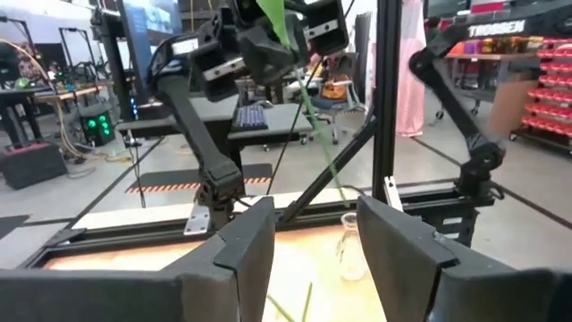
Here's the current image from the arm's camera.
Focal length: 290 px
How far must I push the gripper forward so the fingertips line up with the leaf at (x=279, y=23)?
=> 22.8 centimetres ahead.
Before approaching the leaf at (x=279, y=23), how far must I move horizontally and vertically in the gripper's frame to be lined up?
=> Shift 2.0 centimetres left and 8.9 centimetres up.
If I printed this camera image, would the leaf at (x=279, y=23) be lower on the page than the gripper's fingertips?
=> No.
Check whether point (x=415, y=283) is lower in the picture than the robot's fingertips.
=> Yes.
